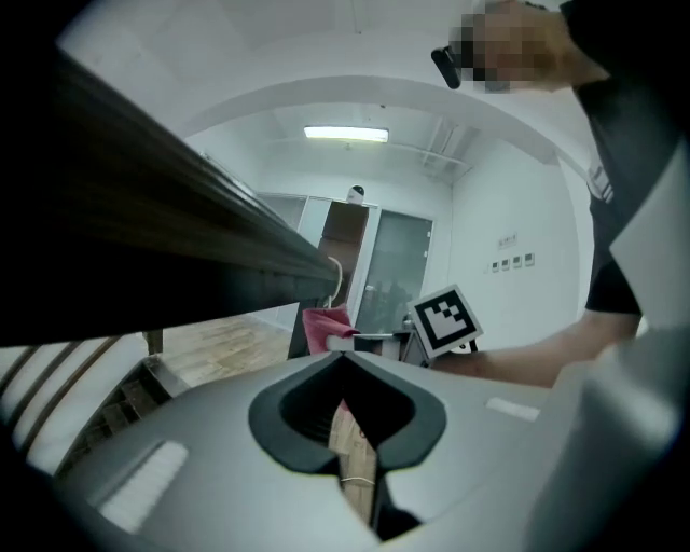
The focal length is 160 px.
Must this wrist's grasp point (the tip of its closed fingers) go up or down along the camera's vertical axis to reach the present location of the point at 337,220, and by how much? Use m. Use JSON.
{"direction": "up", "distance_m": 0.236}

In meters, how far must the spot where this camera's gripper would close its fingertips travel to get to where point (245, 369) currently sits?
1.464

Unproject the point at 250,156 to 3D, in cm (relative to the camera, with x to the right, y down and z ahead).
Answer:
(-159.0, -203.8, 223.6)

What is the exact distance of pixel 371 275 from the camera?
7.577 ft

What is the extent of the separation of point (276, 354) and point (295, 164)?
3.024 m

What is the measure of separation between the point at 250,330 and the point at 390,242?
2261 millimetres

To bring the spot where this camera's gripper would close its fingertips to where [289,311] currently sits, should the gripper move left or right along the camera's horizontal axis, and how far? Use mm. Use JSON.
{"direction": "left", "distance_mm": 819}

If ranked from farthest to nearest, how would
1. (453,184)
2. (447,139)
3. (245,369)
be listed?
(453,184), (447,139), (245,369)

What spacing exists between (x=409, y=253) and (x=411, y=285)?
0.450 meters

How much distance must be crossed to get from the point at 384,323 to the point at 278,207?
2.594 metres

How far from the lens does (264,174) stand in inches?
105.43

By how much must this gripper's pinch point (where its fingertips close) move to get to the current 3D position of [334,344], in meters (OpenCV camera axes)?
(-0.018, 0.039, 0.094)

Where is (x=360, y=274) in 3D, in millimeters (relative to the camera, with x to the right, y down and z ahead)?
(256, -2, 2322)

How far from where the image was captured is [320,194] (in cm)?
248.2

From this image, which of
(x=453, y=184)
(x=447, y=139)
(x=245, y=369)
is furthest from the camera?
(x=453, y=184)

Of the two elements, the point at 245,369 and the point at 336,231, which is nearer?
the point at 336,231

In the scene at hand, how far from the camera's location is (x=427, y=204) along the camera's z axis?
7.267 feet

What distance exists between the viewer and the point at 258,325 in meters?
2.115

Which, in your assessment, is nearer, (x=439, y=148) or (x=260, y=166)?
(x=439, y=148)

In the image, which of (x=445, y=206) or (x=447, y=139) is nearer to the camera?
(x=447, y=139)

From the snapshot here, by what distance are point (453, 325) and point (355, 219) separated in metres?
0.453

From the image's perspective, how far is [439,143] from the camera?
5.699ft

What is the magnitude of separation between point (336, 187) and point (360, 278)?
1527 millimetres

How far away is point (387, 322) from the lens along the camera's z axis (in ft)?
7.238

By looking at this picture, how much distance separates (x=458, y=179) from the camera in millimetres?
1944

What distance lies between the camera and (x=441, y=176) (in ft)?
7.172

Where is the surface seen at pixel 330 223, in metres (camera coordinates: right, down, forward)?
(-0.042, -0.173, 0.539)
